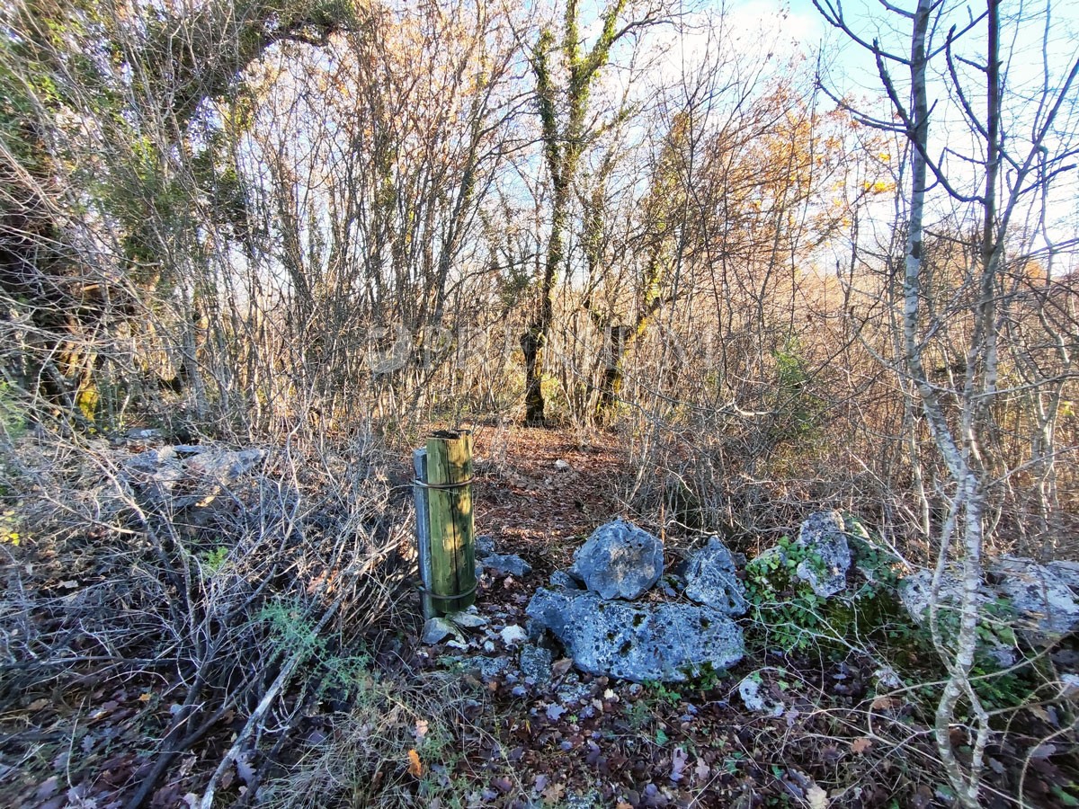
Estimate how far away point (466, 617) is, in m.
2.928
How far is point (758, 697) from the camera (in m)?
2.398
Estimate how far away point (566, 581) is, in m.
3.336
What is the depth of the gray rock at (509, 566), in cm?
361.1
